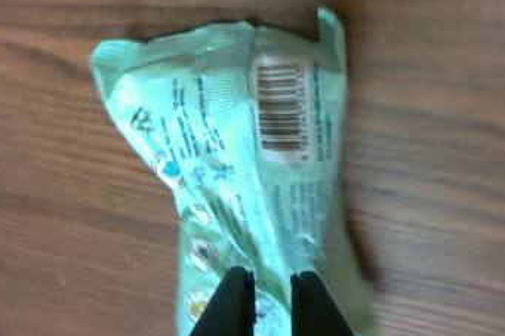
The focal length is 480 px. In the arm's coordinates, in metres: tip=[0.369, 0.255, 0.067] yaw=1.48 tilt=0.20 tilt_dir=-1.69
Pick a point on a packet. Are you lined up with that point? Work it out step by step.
Packet: pixel (222, 92)
Going straight down, the gripper lands at: (316, 183)
Error right in the picture ≈ -0.026 m
Error up in the picture ≈ 0.024 m
Picture right, in the arm's axes = (cos(yaw), sin(yaw)) = (cos(1.48), sin(1.48)) = (0.091, 0.996)
Picture up, in the arm's axes = (-sin(yaw), cos(yaw)) = (-0.996, 0.091)
Move = error right × picture right + error up × picture up = -0.026 × (0.091, 0.996) + 0.024 × (-0.996, 0.091) = (-0.026, -0.024) m
Target = tip + move = (0.369, 0.255) + (-0.026, -0.024) = (0.343, 0.231) m
Distance to move = √((-0.026)² + (-0.024)²) = 0.035 m
Lined up (within 0.02 m)? 0.035 ≥ 0.02, so no
